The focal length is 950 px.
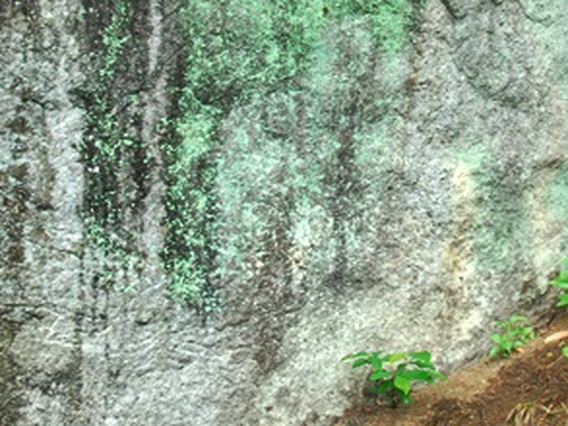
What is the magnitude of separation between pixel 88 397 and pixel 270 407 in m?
0.80

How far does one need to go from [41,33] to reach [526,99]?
7.54ft

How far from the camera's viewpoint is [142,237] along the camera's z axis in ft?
12.5

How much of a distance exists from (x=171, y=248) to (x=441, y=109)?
140 cm

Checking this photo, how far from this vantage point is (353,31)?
415cm

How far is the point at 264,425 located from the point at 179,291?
2.35 ft

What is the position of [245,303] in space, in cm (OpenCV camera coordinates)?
(-16, 37, 401)

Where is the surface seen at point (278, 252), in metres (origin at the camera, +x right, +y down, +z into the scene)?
(-0.02, 0.17, 4.06)

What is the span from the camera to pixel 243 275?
400 centimetres

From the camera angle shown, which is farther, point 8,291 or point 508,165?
point 508,165

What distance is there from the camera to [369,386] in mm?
4320

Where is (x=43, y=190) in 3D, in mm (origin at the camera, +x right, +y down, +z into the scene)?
(-916, -86, 3656)

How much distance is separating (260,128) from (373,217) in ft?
2.18

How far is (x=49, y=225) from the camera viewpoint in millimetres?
3675

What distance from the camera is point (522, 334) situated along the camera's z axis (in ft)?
14.9

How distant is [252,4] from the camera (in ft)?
13.0

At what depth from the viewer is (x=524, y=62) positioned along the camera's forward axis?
4.55m

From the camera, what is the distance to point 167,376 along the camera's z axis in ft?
12.8

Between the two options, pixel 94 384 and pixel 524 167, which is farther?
pixel 524 167

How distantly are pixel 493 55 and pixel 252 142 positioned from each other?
1.29 m
